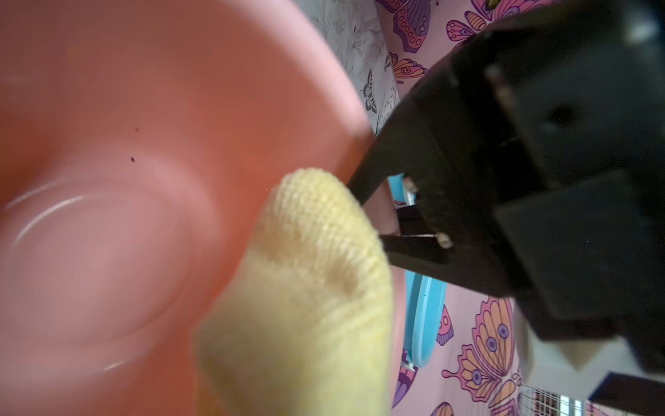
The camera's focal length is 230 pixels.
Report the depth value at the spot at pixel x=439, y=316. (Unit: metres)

0.483 m

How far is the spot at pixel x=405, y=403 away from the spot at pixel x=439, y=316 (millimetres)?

207 mm

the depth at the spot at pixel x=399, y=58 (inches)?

26.3 in

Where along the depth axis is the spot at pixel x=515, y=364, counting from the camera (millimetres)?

472 mm

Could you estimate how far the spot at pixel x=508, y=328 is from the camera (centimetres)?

50.2 cm

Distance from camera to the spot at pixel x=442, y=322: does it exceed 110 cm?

No

